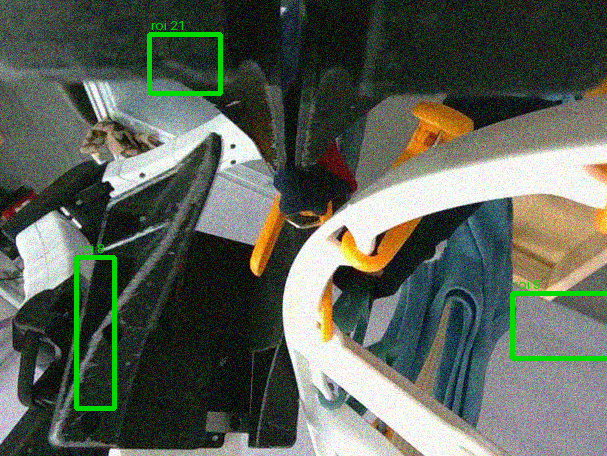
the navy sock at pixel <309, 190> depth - 13.4 cm
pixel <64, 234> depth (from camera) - 42.1 cm
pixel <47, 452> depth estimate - 21.3 cm
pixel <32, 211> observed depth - 46.0 cm
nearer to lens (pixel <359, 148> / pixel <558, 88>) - Pixel <558, 88>
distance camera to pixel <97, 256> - 17.8 cm
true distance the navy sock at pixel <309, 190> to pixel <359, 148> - 52.4 cm
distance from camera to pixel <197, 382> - 19.1 cm
